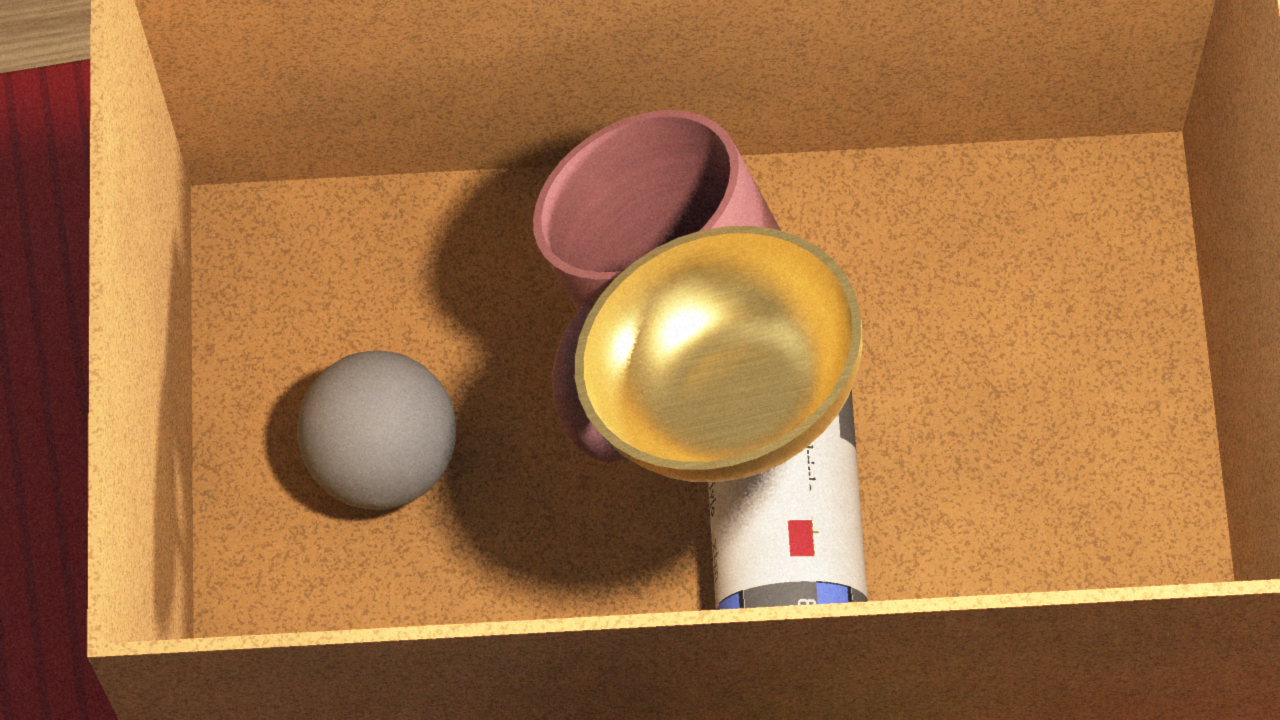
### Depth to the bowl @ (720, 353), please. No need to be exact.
Approx. 1.2 meters

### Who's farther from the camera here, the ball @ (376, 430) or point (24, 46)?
Point (24, 46)

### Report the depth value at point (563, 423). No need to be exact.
Approx. 1.3 meters

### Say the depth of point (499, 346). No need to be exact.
Approx. 1.4 meters

